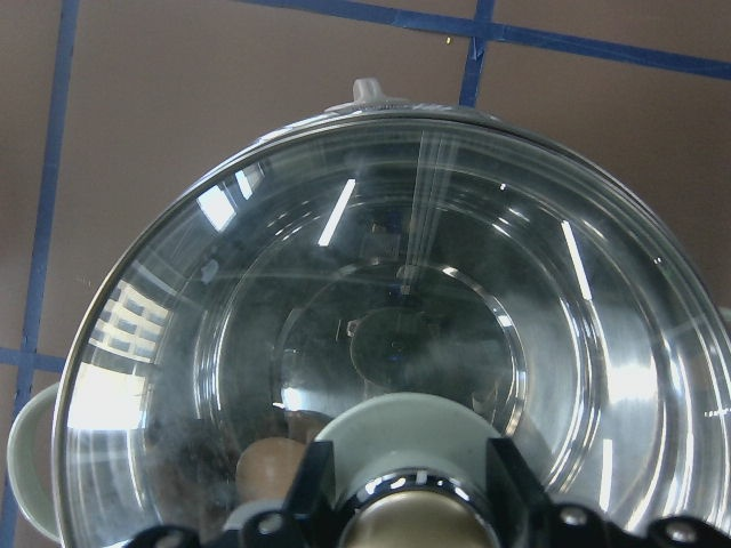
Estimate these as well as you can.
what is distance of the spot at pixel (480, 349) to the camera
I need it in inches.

11.0

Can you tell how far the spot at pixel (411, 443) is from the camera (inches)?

5.5

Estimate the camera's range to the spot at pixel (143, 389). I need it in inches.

7.9

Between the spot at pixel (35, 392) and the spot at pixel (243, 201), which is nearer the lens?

spot at pixel (243, 201)

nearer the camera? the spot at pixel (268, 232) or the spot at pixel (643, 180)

spot at pixel (268, 232)

